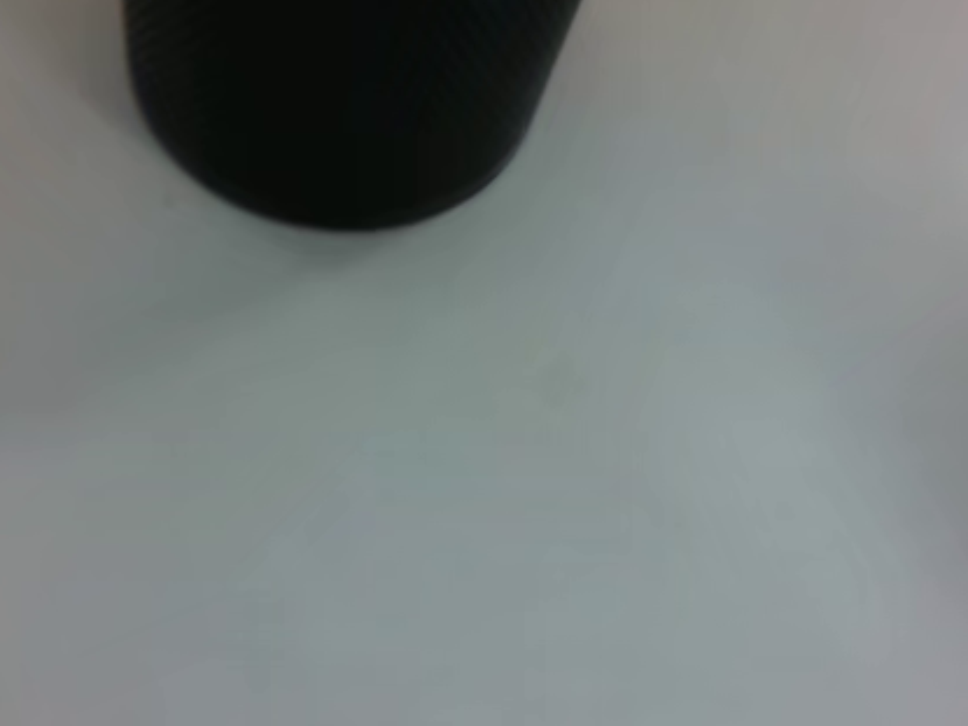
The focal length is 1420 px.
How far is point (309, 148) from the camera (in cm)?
23.7
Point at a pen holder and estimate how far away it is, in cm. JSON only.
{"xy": [341, 45], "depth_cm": 21.3}
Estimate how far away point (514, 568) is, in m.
0.238
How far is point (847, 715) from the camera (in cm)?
23.6
